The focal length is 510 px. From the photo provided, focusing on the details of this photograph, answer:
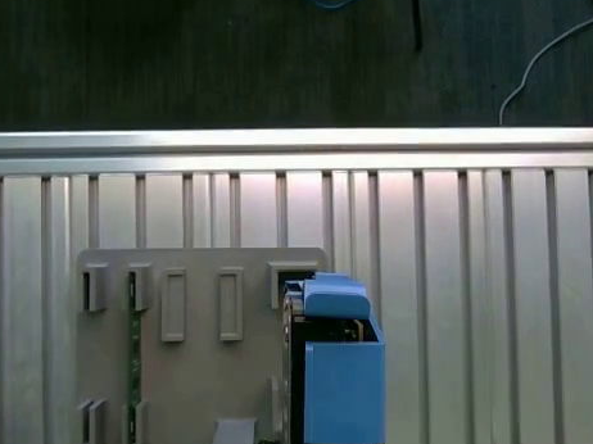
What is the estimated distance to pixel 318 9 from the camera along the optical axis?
4.277 ft

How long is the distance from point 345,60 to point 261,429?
3.502 ft

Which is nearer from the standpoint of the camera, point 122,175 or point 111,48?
point 122,175

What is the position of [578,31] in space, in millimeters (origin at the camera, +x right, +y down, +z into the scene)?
(739, -500, 1343)

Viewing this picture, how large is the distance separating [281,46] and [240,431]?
1.08m

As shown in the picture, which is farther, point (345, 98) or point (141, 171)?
point (345, 98)

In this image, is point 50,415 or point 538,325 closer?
point 50,415

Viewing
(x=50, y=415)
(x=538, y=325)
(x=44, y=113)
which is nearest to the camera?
(x=50, y=415)

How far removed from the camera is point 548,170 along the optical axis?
17.88 inches

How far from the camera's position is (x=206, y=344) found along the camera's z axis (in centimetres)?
41.4

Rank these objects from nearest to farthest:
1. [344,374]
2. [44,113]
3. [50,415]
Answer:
[344,374], [50,415], [44,113]

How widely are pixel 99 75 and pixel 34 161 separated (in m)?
0.93

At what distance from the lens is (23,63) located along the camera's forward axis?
125.4 cm

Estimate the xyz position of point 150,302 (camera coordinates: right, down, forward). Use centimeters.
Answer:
(-11.9, 6.6, 41.1)

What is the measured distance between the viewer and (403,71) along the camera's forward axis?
1.30m

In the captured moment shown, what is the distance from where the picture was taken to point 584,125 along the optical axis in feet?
4.34

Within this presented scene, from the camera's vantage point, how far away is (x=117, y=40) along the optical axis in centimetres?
127.1

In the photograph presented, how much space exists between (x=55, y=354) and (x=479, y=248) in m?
0.37

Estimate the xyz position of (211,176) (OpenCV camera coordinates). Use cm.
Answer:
(-7.3, -3.9, 43.6)

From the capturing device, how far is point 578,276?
0.45 m

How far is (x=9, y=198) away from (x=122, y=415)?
0.20 m

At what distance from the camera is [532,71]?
4.348ft

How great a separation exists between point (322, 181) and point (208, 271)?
0.408 feet
